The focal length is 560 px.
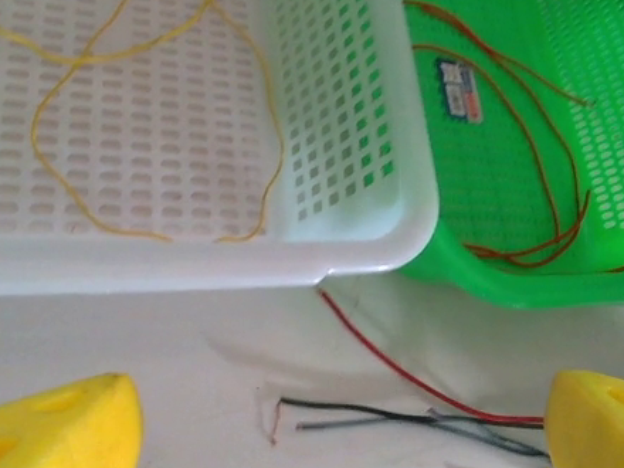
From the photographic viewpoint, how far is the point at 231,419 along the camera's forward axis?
290mm

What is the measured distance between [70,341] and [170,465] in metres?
0.076

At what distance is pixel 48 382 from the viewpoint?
0.264 metres

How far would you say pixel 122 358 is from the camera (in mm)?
279

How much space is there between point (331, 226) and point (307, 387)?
9.0 cm

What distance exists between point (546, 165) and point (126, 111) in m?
0.318

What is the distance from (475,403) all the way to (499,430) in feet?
0.073

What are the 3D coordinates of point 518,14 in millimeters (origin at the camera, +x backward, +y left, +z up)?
(-488, -189, 200)

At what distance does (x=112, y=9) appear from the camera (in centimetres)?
32.9

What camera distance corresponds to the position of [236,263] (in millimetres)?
205

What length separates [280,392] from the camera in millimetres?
303

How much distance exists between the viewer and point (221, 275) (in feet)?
0.661

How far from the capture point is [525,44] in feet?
1.567

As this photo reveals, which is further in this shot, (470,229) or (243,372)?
(470,229)

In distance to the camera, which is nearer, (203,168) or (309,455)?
(309,455)

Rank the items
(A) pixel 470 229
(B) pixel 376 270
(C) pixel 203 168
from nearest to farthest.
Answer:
(B) pixel 376 270 → (C) pixel 203 168 → (A) pixel 470 229

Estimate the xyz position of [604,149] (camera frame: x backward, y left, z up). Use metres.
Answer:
(-0.428, -0.233, 0.067)

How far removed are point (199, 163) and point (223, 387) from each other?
0.404 feet

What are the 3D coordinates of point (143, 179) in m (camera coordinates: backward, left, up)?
(-0.304, 0.091, 0.030)

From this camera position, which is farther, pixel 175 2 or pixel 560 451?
pixel 175 2

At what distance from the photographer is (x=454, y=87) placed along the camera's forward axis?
0.423m

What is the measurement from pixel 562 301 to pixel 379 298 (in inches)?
4.28

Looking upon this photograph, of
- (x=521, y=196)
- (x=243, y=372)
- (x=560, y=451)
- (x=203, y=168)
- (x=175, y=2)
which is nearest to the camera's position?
(x=560, y=451)
